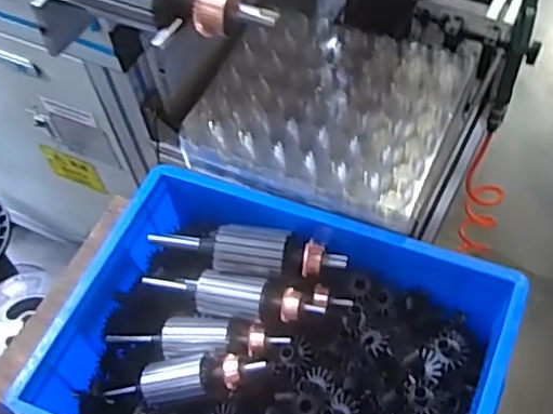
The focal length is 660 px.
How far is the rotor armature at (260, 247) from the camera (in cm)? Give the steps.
Endpoints: (147, 239), (348, 261)
Actual size: about 23.3 cm
Size in the image = sqrt((348 - 147)^2 + (261 - 239)^2) = 202 px
Distance from the camera = focal length * actual size / size in the image = 660 * 23.3 / 202 = 76.1 cm
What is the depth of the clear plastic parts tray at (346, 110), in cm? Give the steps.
Endpoints: (216, 73), (444, 144)
Actual size: about 30.1 cm
Size in the image = sqrt((444 - 216)^2 + (144 - 73)^2) = 239 px
Distance from the camera = focal length * actual size / size in the image = 660 * 30.1 / 239 = 83.1 cm
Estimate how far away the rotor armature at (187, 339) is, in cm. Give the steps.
Endpoints: (104, 339), (290, 337)
Actual size: about 22.5 cm
Size in the image = sqrt((290 - 104)^2 + (339 - 337)^2) = 186 px
Distance from the camera = focal length * actual size / size in the image = 660 * 22.5 / 186 = 79.8 cm
